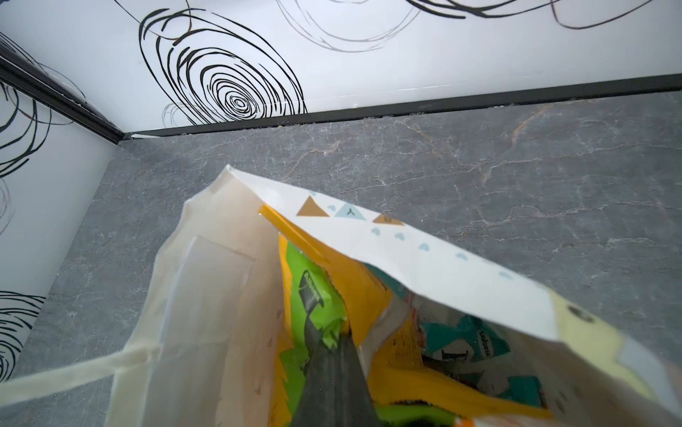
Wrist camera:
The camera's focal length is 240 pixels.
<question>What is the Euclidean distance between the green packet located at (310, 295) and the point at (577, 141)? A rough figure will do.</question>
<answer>16 in.</answer>
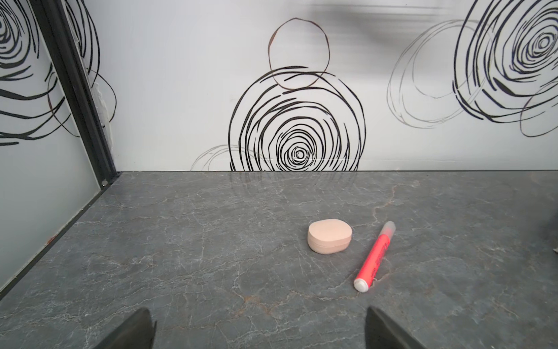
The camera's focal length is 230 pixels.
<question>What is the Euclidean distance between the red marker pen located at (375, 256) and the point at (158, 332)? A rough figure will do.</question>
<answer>10 in.</answer>
